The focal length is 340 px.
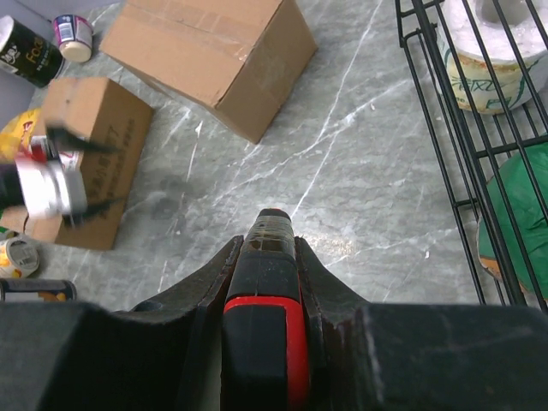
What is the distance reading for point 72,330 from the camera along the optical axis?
32 millimetres

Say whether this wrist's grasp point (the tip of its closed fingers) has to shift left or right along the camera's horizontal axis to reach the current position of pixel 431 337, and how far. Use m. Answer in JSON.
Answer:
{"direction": "right", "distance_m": 0.020}

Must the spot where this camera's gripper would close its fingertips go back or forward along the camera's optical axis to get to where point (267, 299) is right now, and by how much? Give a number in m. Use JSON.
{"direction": "back", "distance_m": 0.068}

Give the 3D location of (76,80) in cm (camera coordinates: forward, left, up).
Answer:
(52.1, 31.9, 19.4)

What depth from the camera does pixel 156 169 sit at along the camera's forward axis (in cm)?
53.5

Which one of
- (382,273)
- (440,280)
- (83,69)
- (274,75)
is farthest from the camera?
(83,69)

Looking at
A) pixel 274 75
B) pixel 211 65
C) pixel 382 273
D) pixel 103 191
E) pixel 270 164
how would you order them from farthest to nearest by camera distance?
1. pixel 103 191
2. pixel 270 164
3. pixel 274 75
4. pixel 211 65
5. pixel 382 273

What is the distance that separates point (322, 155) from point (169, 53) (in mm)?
234

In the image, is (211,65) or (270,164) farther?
(270,164)

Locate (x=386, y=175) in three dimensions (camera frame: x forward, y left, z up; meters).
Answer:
(0.384, -0.121, 0.033)

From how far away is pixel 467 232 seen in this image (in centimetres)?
33.6

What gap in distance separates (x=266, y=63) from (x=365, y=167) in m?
0.170

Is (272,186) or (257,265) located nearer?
(257,265)

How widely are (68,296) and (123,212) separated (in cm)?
15.9

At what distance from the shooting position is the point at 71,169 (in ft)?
1.075

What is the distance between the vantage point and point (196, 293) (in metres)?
0.086

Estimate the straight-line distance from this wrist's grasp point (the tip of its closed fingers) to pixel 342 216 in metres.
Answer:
0.256

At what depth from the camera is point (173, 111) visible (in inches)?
21.73

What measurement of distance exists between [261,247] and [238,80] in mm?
313

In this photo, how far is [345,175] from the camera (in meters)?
0.404

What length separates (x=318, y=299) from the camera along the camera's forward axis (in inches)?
3.26

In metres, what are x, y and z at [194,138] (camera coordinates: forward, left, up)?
(0.518, 0.132, 0.101)

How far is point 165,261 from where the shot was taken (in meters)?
0.483

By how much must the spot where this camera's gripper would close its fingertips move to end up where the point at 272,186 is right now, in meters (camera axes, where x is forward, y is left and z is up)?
(0.292, 0.005, 0.041)

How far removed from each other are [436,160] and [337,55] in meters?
0.197

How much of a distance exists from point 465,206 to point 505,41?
155mm

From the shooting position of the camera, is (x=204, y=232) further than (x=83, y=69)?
No
